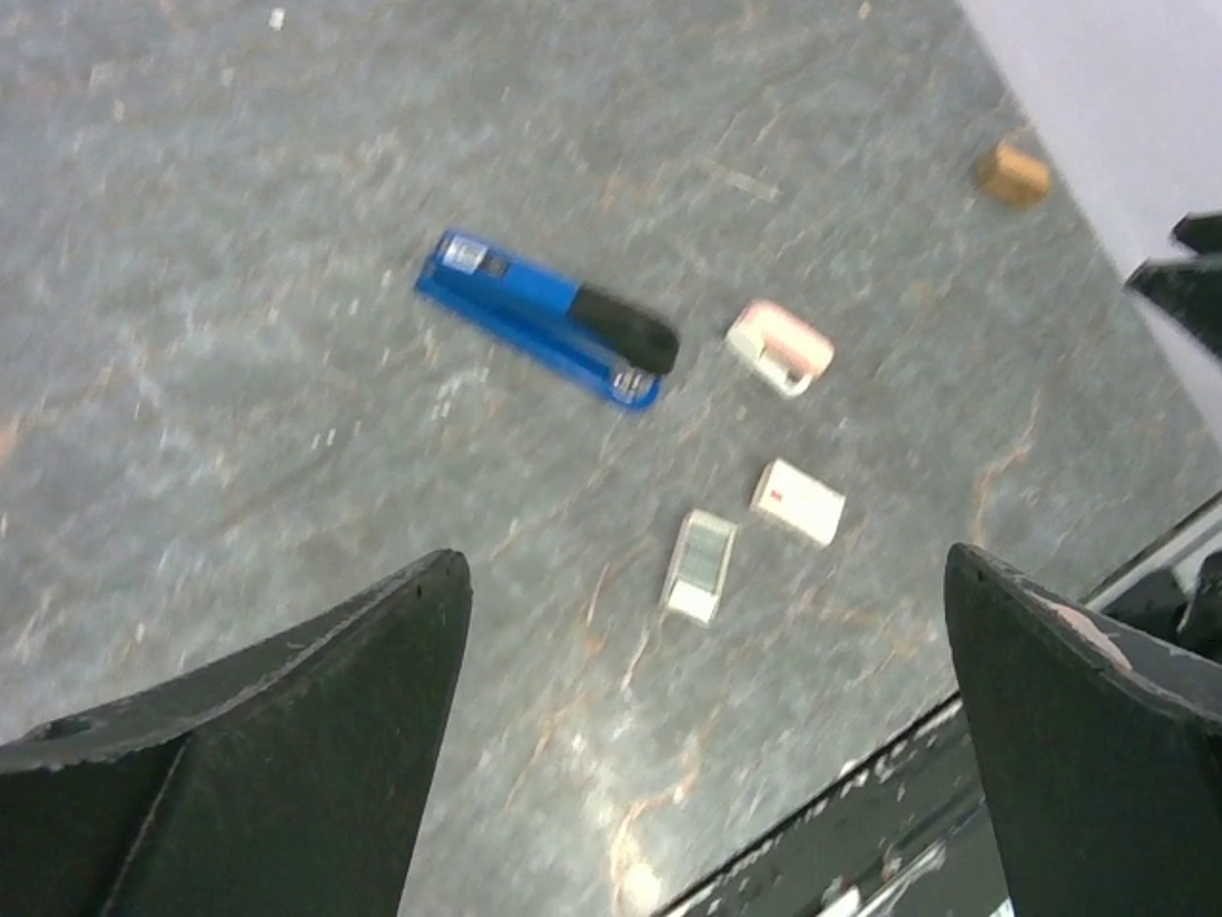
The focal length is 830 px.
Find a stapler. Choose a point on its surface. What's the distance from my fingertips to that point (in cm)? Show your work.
Where the fingertips would meet: at (702, 564), depth: about 14.9 cm
Stapler: at (579, 329), depth: about 45.4 cm
Ahead = object depth - fingertip depth = 45.4 - 14.9 = 30.5 cm
Right of the fingertips: about -7.2 cm
Down from the fingertips: about -9.1 cm
Total distance = sqrt(ahead^2 + right^2 + down^2) = sqrt(30.5^2 + (-7.2)^2 + (-9.1)^2) = 32.6 cm
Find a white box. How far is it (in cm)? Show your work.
Location: (793, 497)
Edge pixels: (761, 481), (839, 522)
Span in the image = sqrt((839 - 761)^2 + (522 - 481)^2) = 88 px
Actual span: about 5.8 cm
Distance from the camera = focal length * actual span / span in the image = 830 * 5.8 / 88 = 54.7 cm
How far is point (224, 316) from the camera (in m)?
0.42
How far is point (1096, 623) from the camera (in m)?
0.10
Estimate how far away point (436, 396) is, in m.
0.45
